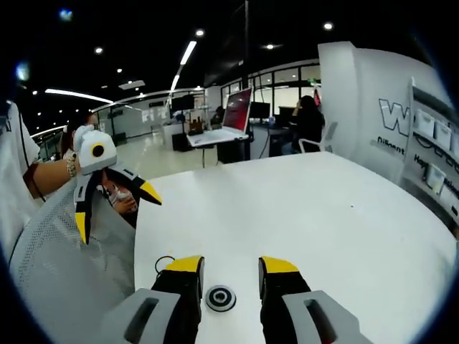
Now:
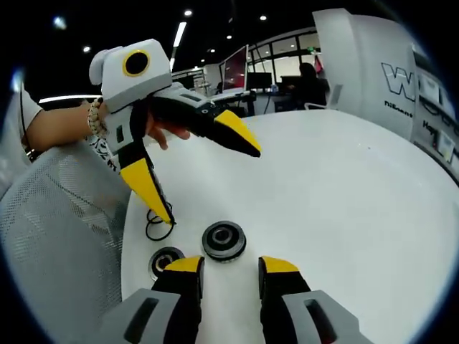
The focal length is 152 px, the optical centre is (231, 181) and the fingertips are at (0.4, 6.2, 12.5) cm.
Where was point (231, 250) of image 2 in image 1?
[226, 306]
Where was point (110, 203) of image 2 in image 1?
[117, 241]
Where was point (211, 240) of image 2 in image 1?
[212, 298]
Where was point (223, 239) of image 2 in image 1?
[220, 299]
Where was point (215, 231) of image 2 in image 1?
[215, 292]
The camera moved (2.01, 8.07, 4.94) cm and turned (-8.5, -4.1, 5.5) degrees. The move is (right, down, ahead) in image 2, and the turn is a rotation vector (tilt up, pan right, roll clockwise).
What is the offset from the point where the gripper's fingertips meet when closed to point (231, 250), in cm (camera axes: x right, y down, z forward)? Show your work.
In image 1: (226, 306)
Lens distortion: too large to triangulate
Depth ≈ 12.5 cm
Right of the camera ≈ 0.0 cm
Down from the camera ≈ 6.1 cm
Offset = (right, down, depth) − fingertips = (0.0, 6.1, 12.5) − (0.4, 6.2, 12.5) = (-0.4, -0.1, 0.0) cm
If I closed now, would that point be between the fingertips? yes
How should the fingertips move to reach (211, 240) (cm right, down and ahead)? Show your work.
In image 1: (212, 298)
Lens distortion: too large to triangulate
Depth ≈ 13.5 cm
Right of the camera ≈ -1.9 cm
Down from the camera ≈ 5.5 cm
Offset = (right, down, depth) − fingertips = (-1.9, 5.5, 13.5) − (0.4, 6.2, 12.5) = (-2.3, -0.7, 1.0) cm
If I closed now, would that point be between the fingertips? maybe
